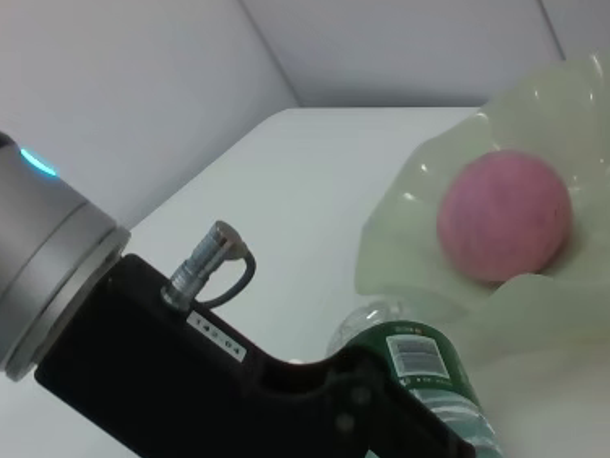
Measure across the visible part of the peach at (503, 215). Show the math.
True span ≈ 6.6 cm
Edges: (438, 236), (568, 195)
Apparent span = √((568 − 438)² + (236 − 195)²) = 136 px
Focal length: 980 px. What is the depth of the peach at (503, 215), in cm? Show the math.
Distance = focal length × true span ÷ apparent span = 980 × 6.6 ÷ 136 = 47.6 cm
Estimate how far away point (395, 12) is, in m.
0.707
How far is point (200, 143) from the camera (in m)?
0.921
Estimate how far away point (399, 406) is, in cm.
28.8
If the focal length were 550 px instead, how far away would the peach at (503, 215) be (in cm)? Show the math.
Distance = focal length × true span ÷ apparent span = 550 × 6.6 ÷ 136 = 26.7 cm
